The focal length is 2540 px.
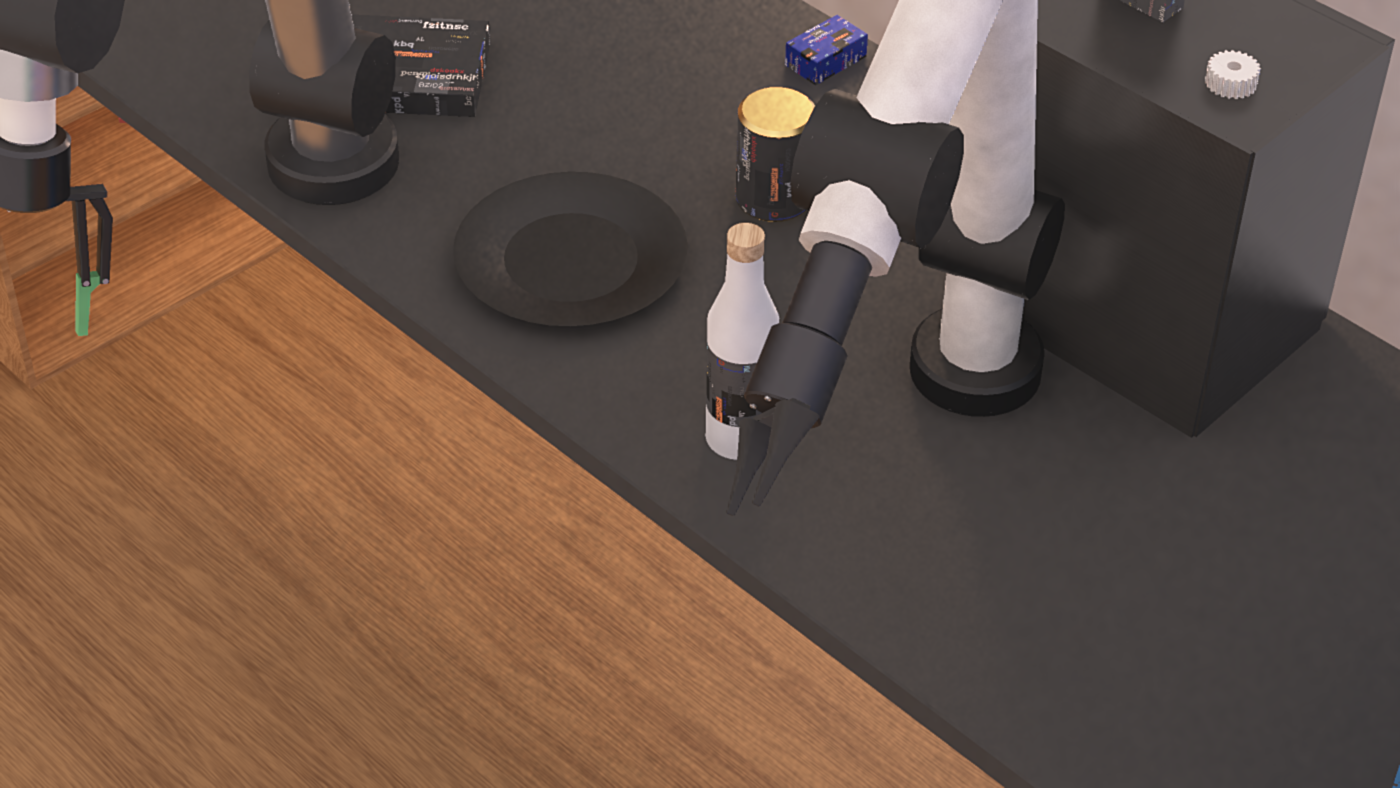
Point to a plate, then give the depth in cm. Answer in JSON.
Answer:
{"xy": [570, 248], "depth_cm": 238.7}

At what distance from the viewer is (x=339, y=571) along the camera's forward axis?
3116 mm

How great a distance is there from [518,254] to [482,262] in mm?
38

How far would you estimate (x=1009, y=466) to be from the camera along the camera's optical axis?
86.42 inches

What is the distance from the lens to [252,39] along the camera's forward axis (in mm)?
2621

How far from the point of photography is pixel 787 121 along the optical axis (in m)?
2.356

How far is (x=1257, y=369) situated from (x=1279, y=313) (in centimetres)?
5.9

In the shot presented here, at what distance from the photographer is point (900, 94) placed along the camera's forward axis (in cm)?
179.9

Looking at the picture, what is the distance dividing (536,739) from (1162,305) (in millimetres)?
1079

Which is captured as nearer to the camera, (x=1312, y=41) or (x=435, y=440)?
(x=1312, y=41)

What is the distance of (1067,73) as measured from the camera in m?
2.097

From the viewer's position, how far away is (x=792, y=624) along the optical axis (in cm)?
209.8

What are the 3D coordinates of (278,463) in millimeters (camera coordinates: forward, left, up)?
(3246, 539, -89)

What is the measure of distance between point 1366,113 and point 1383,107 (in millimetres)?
545

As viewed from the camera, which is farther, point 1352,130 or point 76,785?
point 76,785

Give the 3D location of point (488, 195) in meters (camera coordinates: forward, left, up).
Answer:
(2.421, 0.202, 0.189)

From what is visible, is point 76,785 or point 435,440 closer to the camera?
point 76,785

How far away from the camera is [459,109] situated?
99.46 inches

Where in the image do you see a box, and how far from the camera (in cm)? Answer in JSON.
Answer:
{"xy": [826, 49], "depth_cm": 256.9}
